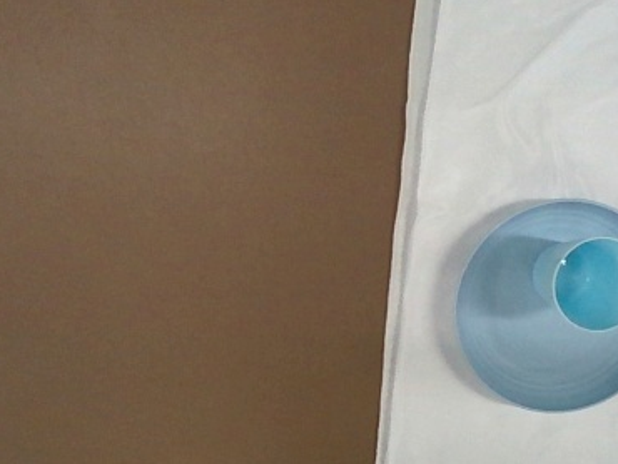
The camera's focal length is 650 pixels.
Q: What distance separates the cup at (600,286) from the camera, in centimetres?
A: About 54.5 centimetres
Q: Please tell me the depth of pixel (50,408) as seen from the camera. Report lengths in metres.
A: About 0.618 metres
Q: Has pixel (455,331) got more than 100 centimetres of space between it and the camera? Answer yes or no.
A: No
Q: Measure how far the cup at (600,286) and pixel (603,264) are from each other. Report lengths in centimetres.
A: About 1.9 centimetres
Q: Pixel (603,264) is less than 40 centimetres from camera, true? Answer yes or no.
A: No
